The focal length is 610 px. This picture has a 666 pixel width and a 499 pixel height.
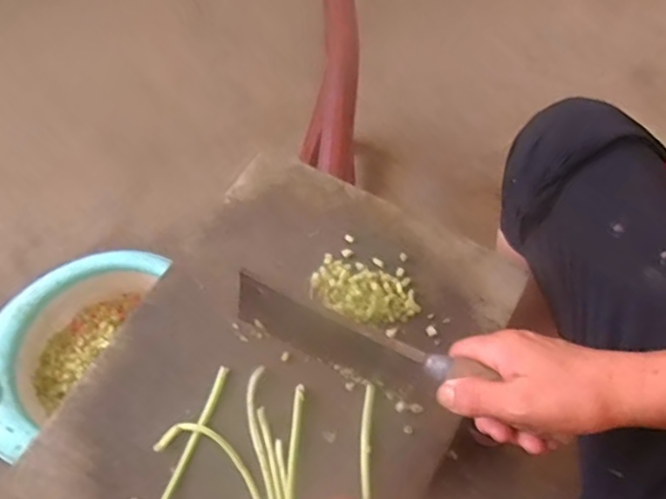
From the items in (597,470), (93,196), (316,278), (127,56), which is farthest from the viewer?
(127,56)

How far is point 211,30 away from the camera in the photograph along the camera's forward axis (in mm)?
1157

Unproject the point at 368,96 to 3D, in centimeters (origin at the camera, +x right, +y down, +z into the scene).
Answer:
(6.3, -25.9, 105.9)

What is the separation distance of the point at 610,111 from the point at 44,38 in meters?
0.98

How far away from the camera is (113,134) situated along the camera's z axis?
41.30 inches

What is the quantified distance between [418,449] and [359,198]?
0.755 ft

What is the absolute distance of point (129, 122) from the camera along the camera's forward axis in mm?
1059

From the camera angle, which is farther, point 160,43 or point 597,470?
point 160,43

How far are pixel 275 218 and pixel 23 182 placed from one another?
63.7cm

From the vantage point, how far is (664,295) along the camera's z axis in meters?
0.44

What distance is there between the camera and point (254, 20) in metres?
1.17

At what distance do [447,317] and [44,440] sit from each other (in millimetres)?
325

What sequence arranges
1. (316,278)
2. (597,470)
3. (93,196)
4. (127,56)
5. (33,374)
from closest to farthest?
(597,470), (316,278), (33,374), (93,196), (127,56)

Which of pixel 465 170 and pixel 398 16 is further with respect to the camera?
pixel 398 16

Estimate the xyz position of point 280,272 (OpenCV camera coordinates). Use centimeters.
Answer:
(-4.4, 2.0, 52.5)

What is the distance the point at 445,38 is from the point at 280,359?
2.705 ft

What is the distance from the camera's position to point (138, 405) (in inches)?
18.57

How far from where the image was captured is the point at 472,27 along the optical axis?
1.14 meters

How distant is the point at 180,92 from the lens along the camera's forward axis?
1089mm

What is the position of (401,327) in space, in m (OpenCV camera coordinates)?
(0.057, 0.066, 0.499)

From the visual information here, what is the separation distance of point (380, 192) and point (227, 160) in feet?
0.83

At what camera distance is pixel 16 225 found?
3.250ft

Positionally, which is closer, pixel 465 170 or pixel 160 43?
pixel 465 170
